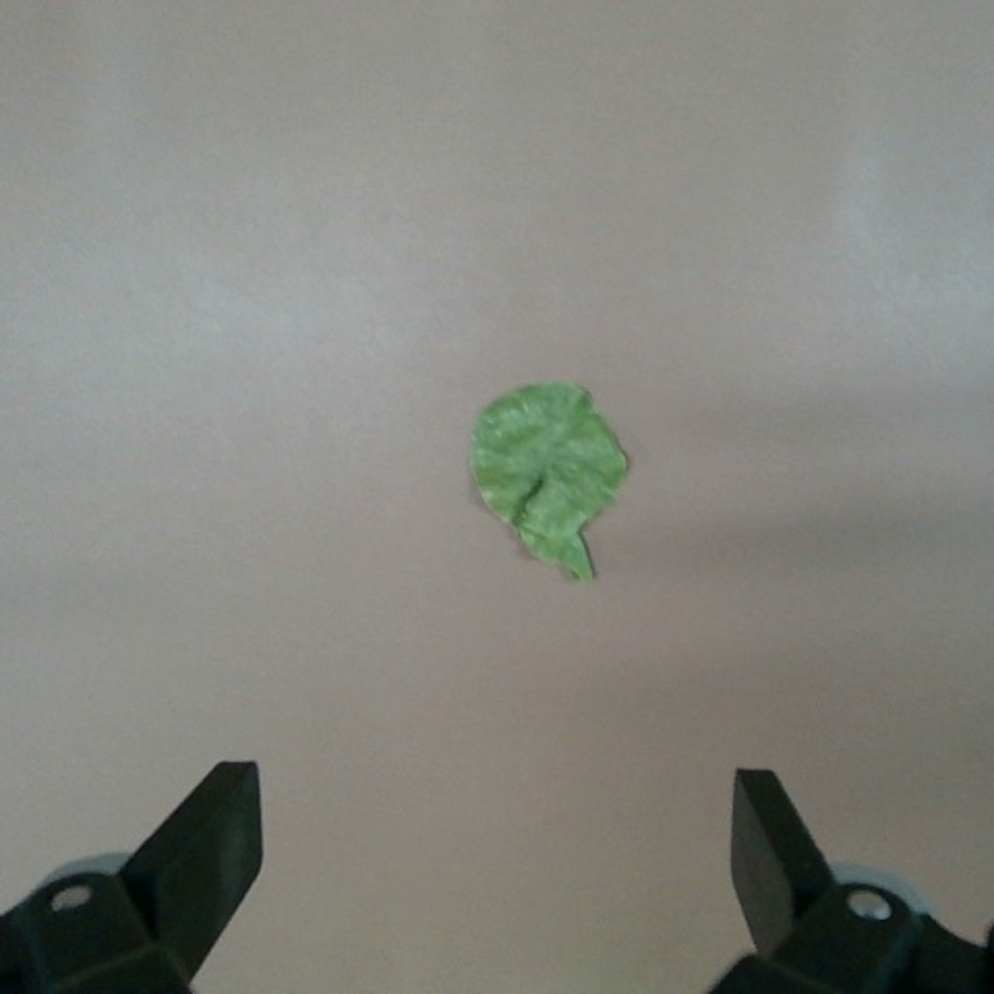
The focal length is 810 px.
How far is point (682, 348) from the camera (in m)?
0.578
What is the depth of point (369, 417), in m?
0.582
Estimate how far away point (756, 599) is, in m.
0.609
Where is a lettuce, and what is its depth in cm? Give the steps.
Position in the image: (549, 473)
Edges: (520, 541), (572, 384)
Size in the image = √((572 − 520)² + (541 − 384)²) = 165 px
Real size ≈ 12.0 cm
Depth = focal length × real size / size in the image = 810 × 12.0 / 165 = 58.9 cm
